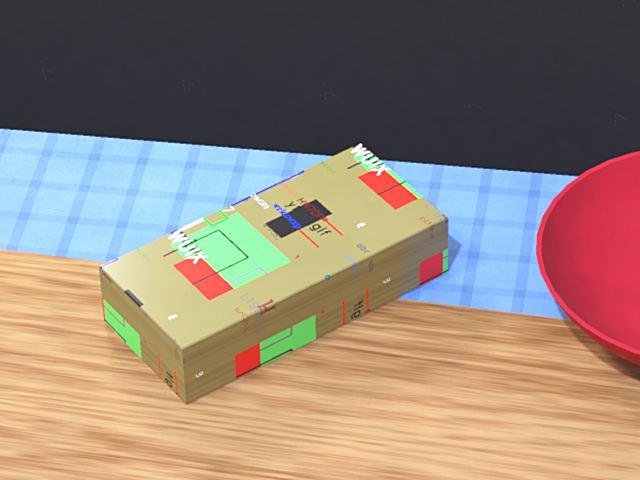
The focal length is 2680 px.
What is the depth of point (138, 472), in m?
1.442
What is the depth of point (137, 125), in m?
1.882
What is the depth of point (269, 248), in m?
1.513
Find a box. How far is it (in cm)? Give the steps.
Pixel: (273, 271)
Opposite edges: (126, 343), (421, 196)
Span in pixels = √((421 - 126)² + (343 - 196)²) = 330 px
Actual span ≈ 19.0 cm
Distance from the camera = focal length × actual span / span in pixels = 2680 × 19.0 / 330 = 154.3 cm
